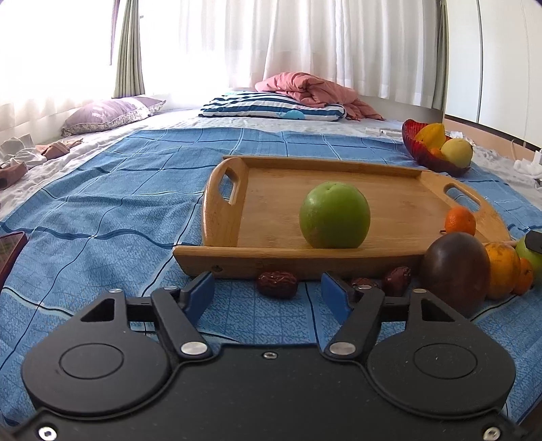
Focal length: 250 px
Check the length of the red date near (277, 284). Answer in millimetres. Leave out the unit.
29
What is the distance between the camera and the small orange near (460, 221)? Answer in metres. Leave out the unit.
0.207
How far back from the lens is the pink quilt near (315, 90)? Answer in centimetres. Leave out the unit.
109.4
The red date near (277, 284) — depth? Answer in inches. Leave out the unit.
6.4
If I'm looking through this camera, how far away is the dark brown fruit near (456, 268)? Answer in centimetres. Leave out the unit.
13.3
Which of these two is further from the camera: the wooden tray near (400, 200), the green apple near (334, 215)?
wooden tray
